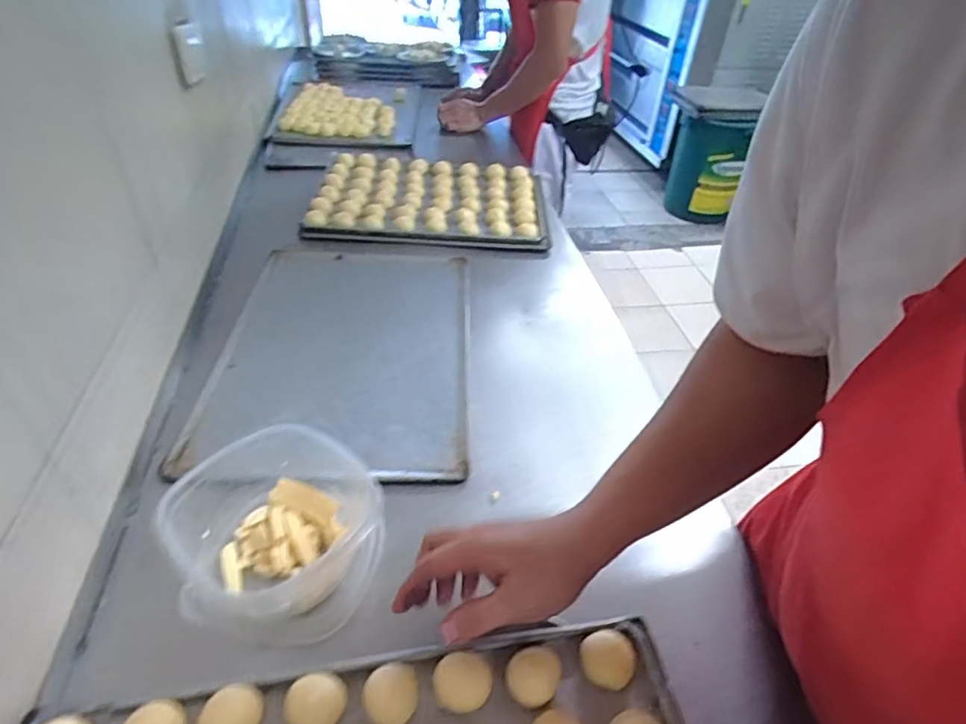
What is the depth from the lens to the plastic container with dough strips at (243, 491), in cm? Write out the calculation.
Edge pixels: (153, 534), (385, 534)
Real size across the line of sight ≈ 20.3 cm
Size in the image = 385 - 153 = 232 px
Focal length ≈ 550 px
Distance from the camera = focal length · real size / size in the image = 550 · 20.3 / 232 = 48.1 cm
